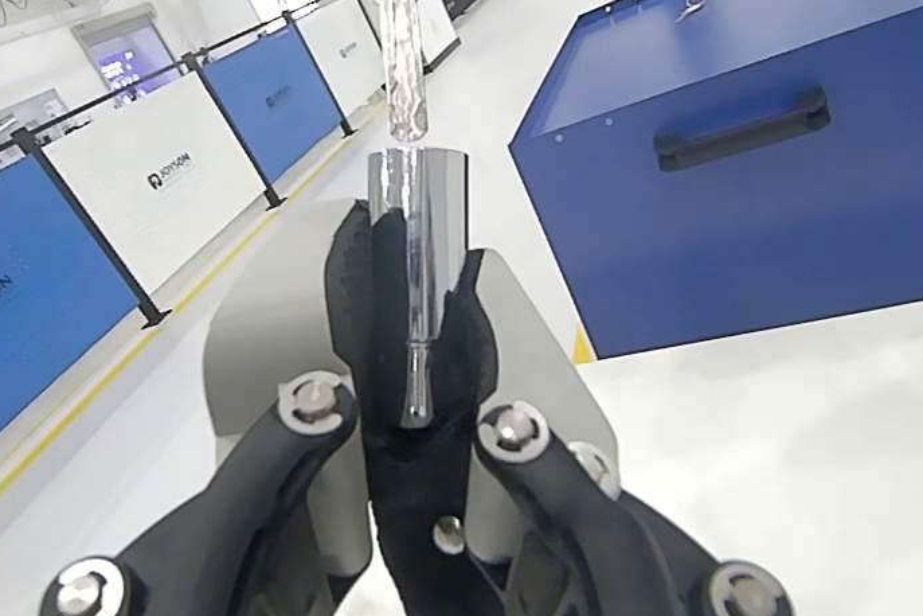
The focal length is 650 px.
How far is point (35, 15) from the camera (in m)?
5.93
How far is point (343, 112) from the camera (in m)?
5.69
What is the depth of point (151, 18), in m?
6.40
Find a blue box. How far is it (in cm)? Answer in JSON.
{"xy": [802, 149], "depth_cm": 55.3}
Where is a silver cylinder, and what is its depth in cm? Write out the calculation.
Position in the image: (421, 183)
Edge pixels: (417, 146), (422, 426)
Size in pixels = sqrt((422 - 417)^2 + (426 - 146)^2) = 280 px
Real size ≈ 5.2 cm
Distance = focal length * real size / size in pixels = 650 * 5.2 / 280 = 12.1 cm
